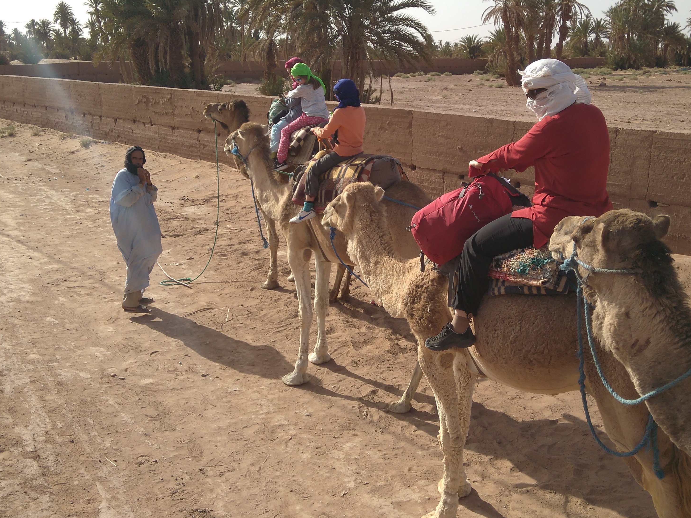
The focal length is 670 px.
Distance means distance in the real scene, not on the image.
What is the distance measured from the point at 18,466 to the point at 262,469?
1.85 metres

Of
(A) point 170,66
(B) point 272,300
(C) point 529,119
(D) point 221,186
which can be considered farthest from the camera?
(A) point 170,66

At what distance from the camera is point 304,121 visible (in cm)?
797

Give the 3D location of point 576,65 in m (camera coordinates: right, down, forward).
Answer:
(17.57, -14.72, 49.66)

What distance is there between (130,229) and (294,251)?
286 cm

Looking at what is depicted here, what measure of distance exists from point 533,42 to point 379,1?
21.9 m

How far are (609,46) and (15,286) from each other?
2162 inches

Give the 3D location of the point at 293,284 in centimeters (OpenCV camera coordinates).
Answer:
(-74, 35, 963)

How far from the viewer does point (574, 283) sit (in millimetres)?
3612

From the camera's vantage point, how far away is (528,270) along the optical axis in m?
3.68

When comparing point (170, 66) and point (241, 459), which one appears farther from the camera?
point (170, 66)

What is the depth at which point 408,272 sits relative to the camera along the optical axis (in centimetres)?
460

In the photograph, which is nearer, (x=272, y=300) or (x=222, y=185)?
(x=272, y=300)

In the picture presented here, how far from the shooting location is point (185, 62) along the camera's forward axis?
28.0 metres

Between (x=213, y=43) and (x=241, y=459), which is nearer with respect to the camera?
(x=241, y=459)

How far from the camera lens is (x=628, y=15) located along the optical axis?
5171 centimetres

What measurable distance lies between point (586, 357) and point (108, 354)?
5481mm

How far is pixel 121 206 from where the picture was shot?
8.66 metres

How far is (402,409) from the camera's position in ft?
20.4

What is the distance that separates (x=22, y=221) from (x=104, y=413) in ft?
25.4

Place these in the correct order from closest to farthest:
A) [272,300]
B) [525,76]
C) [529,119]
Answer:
[525,76] < [272,300] < [529,119]

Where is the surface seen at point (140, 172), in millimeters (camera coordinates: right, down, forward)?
(-2597, -1100, 8663)

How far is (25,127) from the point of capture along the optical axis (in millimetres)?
22120
